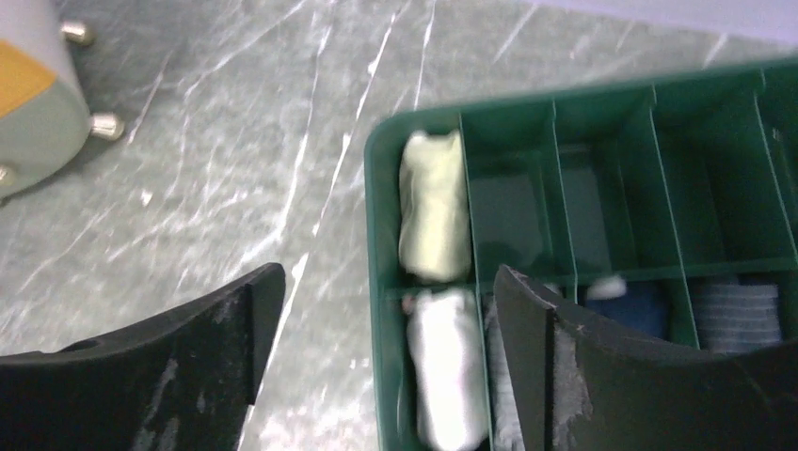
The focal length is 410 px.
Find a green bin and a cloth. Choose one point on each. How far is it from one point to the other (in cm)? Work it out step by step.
Green bin: pixel (632, 176), depth: about 29.4 cm
Cloth: pixel (433, 196), depth: about 29.0 cm
Gap across the image: about 14.6 cm
Depth gap = 29.4 - 29.0 = 0.4 cm
Straight-line distance = sqrt(gap across the image^2 + depth gap^2) = sqrt(14.6^2 + 0.4^2) = 14.6 cm
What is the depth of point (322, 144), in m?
0.369
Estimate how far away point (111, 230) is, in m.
0.394
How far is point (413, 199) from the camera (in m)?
0.295
